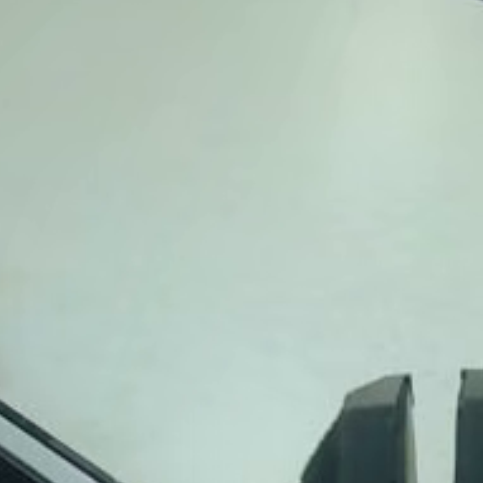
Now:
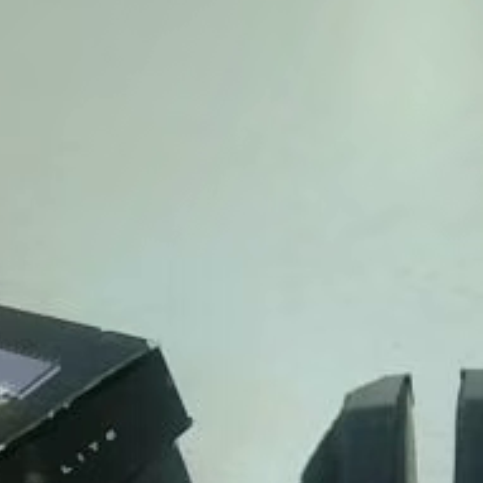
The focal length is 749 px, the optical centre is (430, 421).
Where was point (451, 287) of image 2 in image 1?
[418, 367]
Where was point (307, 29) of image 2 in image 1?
[299, 83]
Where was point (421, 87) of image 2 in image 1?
[404, 159]
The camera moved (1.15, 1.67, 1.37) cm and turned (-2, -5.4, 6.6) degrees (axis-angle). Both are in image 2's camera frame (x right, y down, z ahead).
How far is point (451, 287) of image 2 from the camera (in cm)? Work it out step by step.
In image 1: (418, 367)
Lens distortion: small
With the camera's turn undone = (418, 367) rotated by (2, 5.4, -6.6) degrees = (481, 338)
Shift in y = 338 - 287 = 51 px
Pixels from centre = 338 - 421 = -83 px
Depth = (focal length * move down - pixels from centre * move ahead) / shift = (749 * 1.67 - (-83) * 1.37) / 51 = (1250.83 - (-113.71)) / 51 = 1364.54 / 51 = 26.8 cm
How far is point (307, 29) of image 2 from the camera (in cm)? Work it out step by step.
In image 1: (299, 83)
Lens distortion: small
With the camera's turn undone = (299, 83) rotated by (2, 5.4, -6.6) degrees = (330, 70)
Shift in y = 70 - 29 = 41 px
Pixels from centre = 70 - 421 = -351 px
Depth = (focal length * move down - pixels from centre * move ahead) / shift = (749 * 1.67 - (-351) * 1.37) / 41 = (1250.83 - (-480.87)) / 41 = 1731.7 / 41 = 42.2 cm
